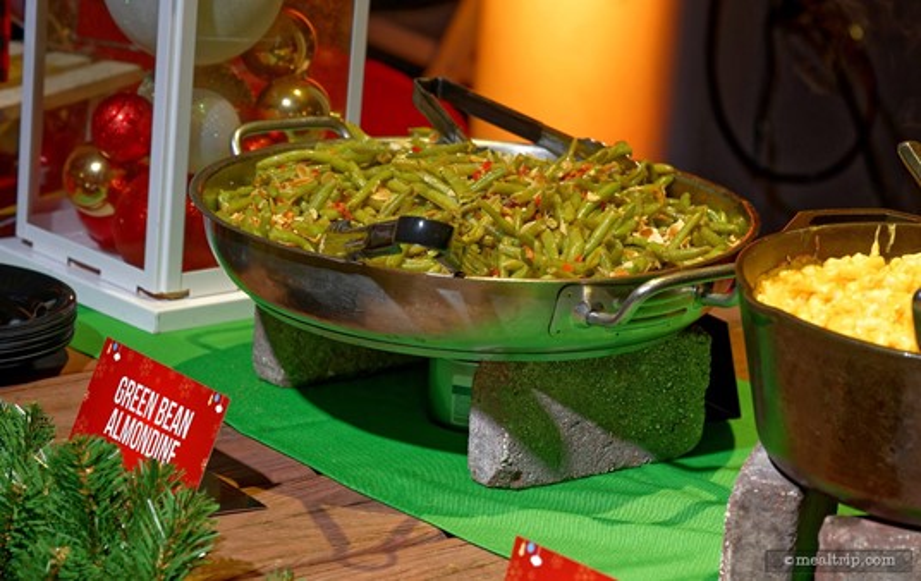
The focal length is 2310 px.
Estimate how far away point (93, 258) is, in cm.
220.4
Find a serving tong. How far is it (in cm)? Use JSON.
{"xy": [494, 116], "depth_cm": 207.2}
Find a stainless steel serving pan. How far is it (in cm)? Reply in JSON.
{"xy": [469, 296], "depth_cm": 171.2}
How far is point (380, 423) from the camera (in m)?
1.932
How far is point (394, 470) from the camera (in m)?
1.825
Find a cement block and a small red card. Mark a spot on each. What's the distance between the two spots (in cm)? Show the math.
Cement block: at (586, 413), depth ≈ 182.1 cm
Small red card: at (152, 411), depth ≈ 169.1 cm
Offset across the image ≈ 32.6 cm
Depth offset = 182.1 - 169.1 = 13.0 cm
Total distance = √(offset across the image² + depth offset²) = √(32.6² + 13.0²) = 35.1 cm
